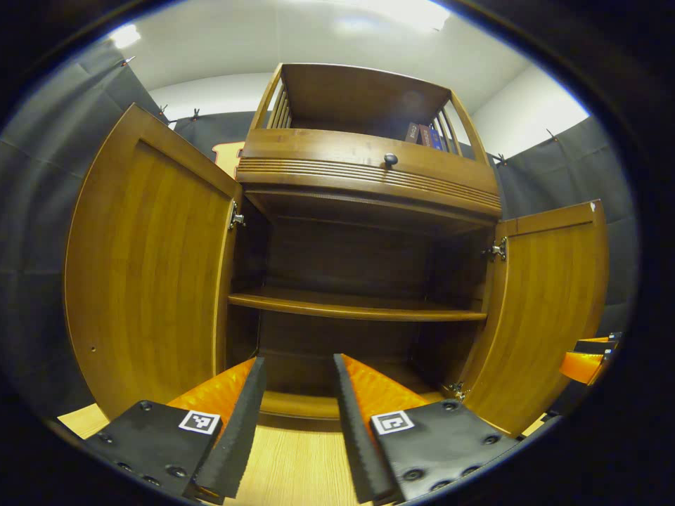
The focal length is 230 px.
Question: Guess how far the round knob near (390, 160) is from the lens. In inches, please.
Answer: Approximately 15.1 inches

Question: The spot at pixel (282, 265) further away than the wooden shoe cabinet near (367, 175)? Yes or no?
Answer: Yes

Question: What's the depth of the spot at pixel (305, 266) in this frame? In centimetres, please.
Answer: Approximately 67.7 centimetres

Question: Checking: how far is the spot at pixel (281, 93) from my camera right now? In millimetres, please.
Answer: Approximately 548 millimetres

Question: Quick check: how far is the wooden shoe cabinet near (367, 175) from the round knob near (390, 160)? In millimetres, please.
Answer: Approximately 58 millimetres

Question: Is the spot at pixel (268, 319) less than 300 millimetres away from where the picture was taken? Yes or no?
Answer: No

